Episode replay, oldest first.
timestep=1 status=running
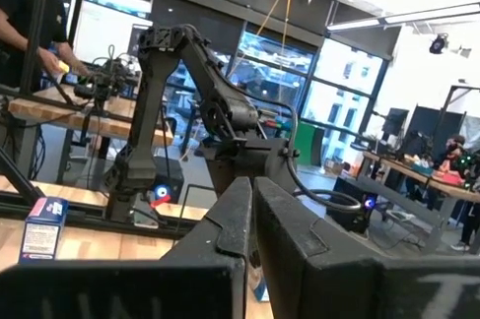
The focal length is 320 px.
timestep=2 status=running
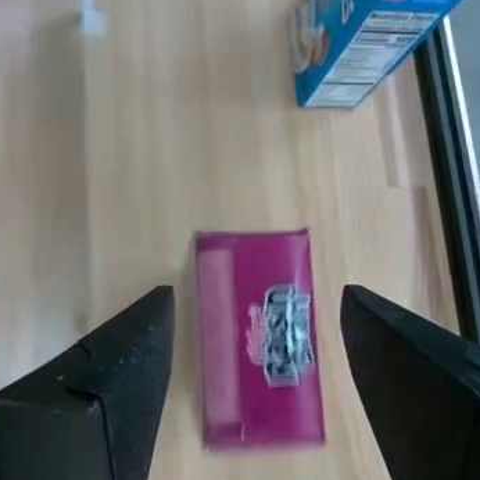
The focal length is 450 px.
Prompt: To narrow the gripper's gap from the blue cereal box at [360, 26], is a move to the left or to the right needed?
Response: right

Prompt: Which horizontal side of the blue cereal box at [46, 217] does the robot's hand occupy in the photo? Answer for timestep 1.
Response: right

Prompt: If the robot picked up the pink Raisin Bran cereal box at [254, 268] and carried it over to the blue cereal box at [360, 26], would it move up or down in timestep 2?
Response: up

